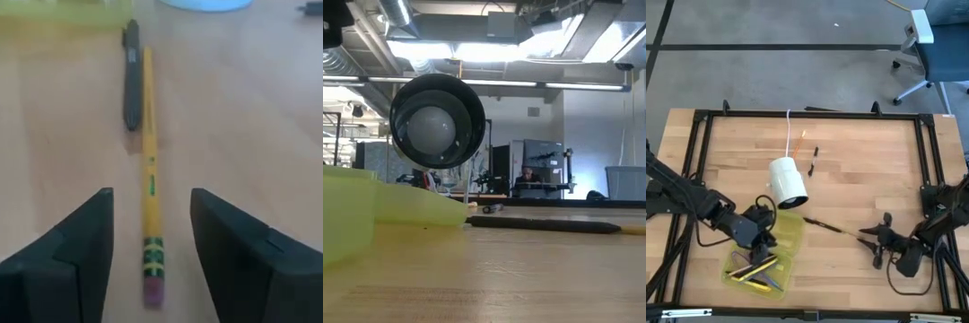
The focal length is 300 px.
Distance from the claw tips to the black pen at [131, 73] is estimated at 4.6 inches.
In the gripper's forward direction, the gap from the tips to the yellow pencil at [150, 201] measures 0.7 inches.
